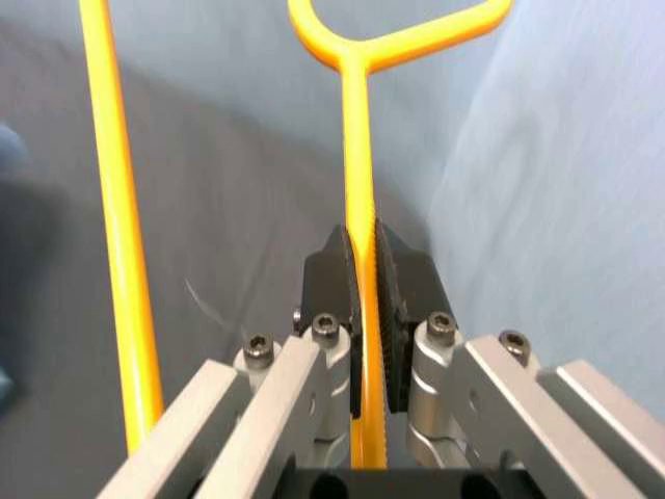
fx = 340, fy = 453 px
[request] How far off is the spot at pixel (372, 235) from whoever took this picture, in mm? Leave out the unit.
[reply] 136
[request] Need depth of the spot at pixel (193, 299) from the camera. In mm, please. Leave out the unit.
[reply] 272
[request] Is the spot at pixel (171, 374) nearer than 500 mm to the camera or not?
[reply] yes
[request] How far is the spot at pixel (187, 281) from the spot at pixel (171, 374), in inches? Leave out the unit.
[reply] 2.4
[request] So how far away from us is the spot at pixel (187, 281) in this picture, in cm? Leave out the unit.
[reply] 27.8
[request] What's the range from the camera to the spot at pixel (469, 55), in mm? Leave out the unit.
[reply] 358
